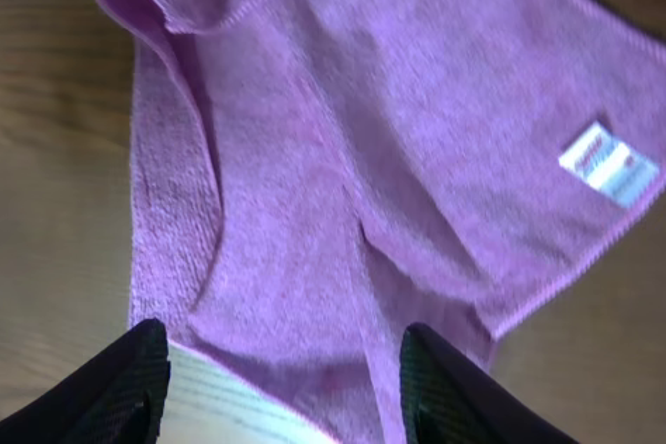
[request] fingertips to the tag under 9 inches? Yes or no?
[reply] yes
